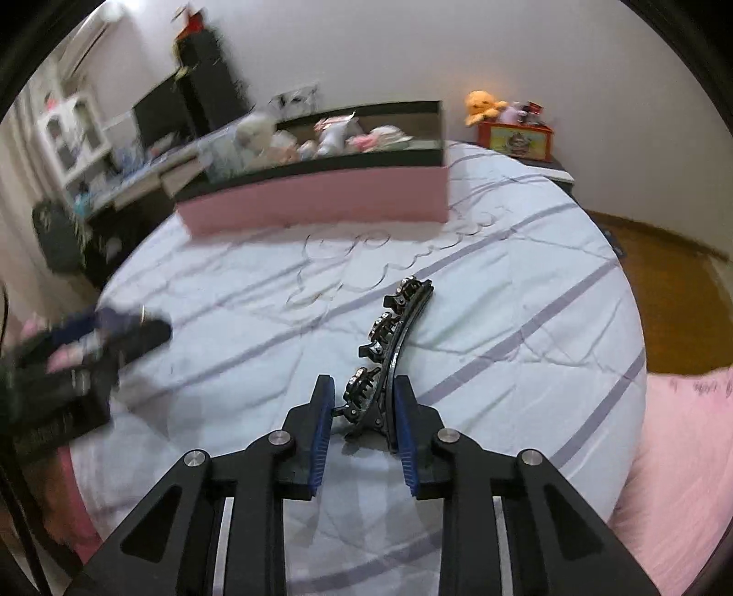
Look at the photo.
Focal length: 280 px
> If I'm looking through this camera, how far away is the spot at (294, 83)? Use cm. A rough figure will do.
100cm
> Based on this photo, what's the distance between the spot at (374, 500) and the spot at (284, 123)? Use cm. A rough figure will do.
47cm
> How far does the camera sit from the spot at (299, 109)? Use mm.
1103mm
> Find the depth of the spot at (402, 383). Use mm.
109mm
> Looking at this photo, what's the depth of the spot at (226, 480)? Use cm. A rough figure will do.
6cm
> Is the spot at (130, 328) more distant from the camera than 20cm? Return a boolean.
false
